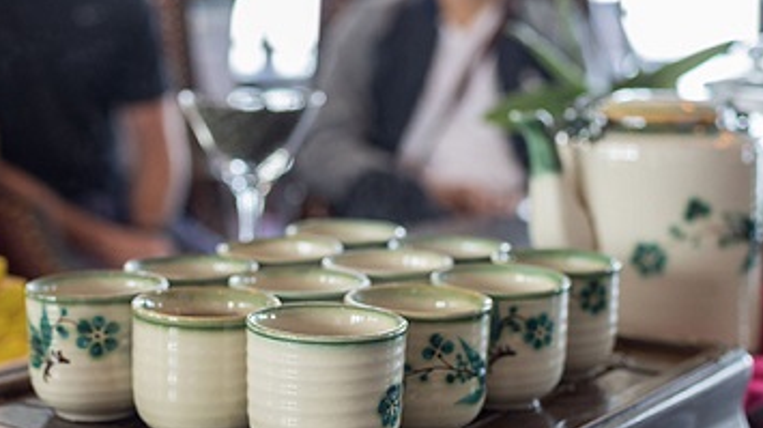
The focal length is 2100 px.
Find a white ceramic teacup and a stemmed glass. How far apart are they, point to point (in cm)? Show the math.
White ceramic teacup: at (325, 386), depth ~ 87.3 cm
Stemmed glass: at (250, 140), depth ~ 145.9 cm
Gap in the image plane ~ 13.9 cm
Depth gap = 145.9 - 87.3 = 58.6 cm
Straight-line distance = sqrt(gap in the image plane**2 + depth gap**2) = sqrt(13.9**2 + 58.6**2) = 60.2 cm
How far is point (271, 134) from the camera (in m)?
1.459
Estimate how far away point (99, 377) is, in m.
0.952
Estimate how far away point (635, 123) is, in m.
1.181
